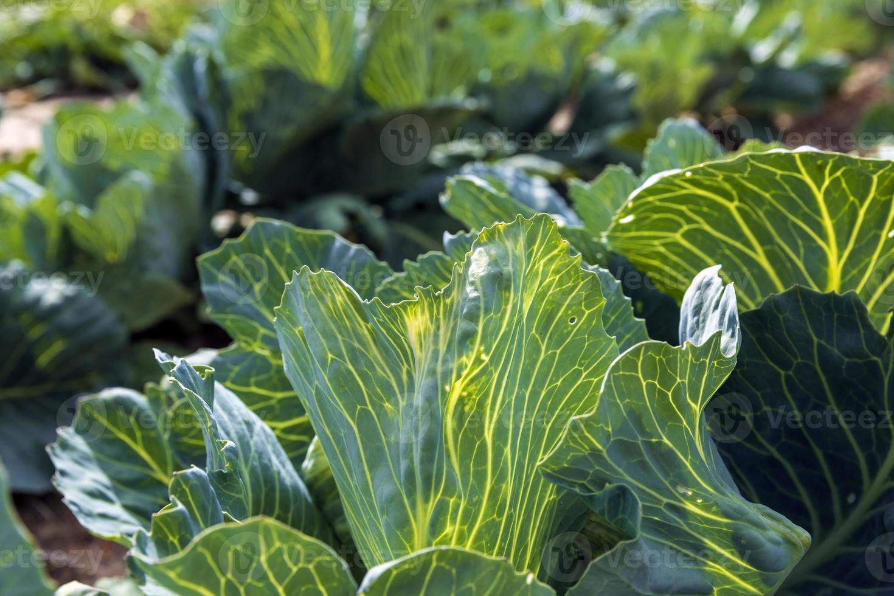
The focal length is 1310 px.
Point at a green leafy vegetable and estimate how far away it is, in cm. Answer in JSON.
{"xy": [450, 395], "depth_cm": 88.3}
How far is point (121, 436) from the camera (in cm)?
108.9
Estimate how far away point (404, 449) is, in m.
0.891
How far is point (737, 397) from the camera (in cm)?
99.3
